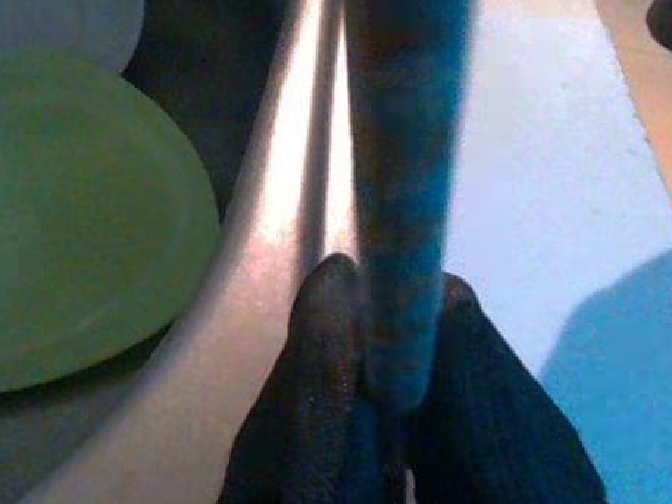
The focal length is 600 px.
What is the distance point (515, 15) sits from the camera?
0.228 metres

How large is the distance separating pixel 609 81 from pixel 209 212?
0.192 meters

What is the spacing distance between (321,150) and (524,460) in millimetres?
105

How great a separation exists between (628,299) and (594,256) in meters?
0.015

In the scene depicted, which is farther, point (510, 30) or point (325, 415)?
point (510, 30)

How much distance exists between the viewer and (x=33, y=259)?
28.3cm

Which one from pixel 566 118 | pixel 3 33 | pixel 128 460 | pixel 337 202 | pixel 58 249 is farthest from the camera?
pixel 3 33

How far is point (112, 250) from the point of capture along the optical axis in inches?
11.46

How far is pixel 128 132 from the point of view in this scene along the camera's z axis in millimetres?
329

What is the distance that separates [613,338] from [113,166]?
26.2cm

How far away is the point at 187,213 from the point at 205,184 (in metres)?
0.020

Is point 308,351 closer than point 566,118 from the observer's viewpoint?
Yes

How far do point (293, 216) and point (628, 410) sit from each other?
3.55 inches

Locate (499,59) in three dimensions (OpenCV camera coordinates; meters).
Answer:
(0.058, -0.068, 0.212)

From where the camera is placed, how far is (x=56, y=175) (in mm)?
309

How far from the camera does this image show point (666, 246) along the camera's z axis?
0.164 metres

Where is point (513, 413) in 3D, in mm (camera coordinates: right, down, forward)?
(19, 17, 64)

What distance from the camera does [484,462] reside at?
6.0cm

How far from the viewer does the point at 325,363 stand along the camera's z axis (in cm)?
6.9

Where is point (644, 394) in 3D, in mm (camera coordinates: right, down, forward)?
(73, 34, 141)

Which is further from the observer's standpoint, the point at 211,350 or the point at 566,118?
the point at 566,118

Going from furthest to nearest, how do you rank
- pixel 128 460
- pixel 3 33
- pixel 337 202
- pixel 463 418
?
pixel 3 33
pixel 337 202
pixel 128 460
pixel 463 418

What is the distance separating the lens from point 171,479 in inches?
3.97
